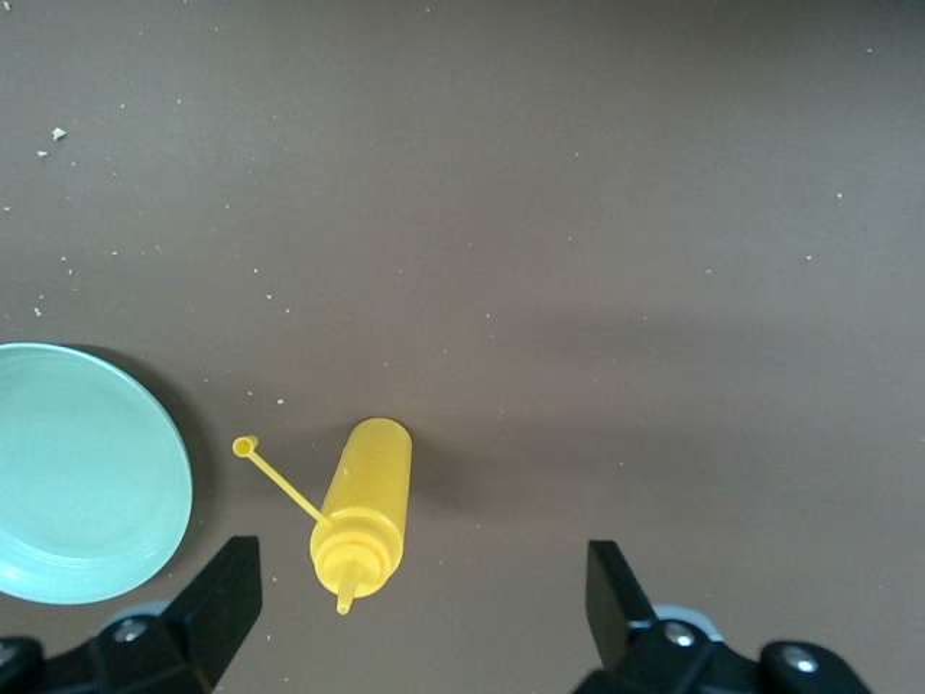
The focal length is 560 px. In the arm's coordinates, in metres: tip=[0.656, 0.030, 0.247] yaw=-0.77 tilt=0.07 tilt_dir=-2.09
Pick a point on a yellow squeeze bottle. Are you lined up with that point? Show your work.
Yellow squeeze bottle: at (363, 506)
Going straight down, the gripper lands at: (441, 369)
Offset right in the image ~ -0.040 m
Offset up in the image ~ -0.044 m
Image right, in the arm's axes = (cos(yaw), sin(yaw)) = (cos(-0.77), sin(-0.77)) = (0.718, -0.696)
Image up, in the arm's axes = (-sin(yaw), cos(yaw)) = (0.696, 0.718)
Move = offset right * image right + offset up * image up = -0.040 * (0.718, -0.696) + (-0.044) * (0.696, 0.718) = (-0.059, -0.004) m
New position = tip + move = (0.656, 0.030) + (-0.059, -0.004) = (0.597, 0.026) m
Distance to move = sqrt((-0.059)**2 + (-0.004)**2) = 0.059 m
Lined up (within 0.02 m)? 0.059 >= 0.02, so no
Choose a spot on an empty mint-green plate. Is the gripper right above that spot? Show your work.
Empty mint-green plate: at (80, 469)
Going straight down, the gripper lands at: (441, 369)
Offset right in the image ~ -0.270 m
Offset up in the image ~ -0.069 m
Image right, in the arm's axes = (cos(yaw), sin(yaw)) = (cos(-0.77), sin(-0.77)) = (0.718, -0.696)
Image up, in the arm's axes = (-sin(yaw), cos(yaw)) = (0.696, 0.718)
Move = offset right * image right + offset up * image up = -0.270 * (0.718, -0.696) + (-0.069) * (0.696, 0.718) = (-0.242, 0.138) m
New position = tip + move = (0.656, 0.030) + (-0.242, 0.138) = (0.414, 0.168) m
Distance to move = sqrt((-0.242)**2 + 0.138**2) = 0.279 m
Lined up (within 0.02 m)? 0.279 >= 0.02, so no
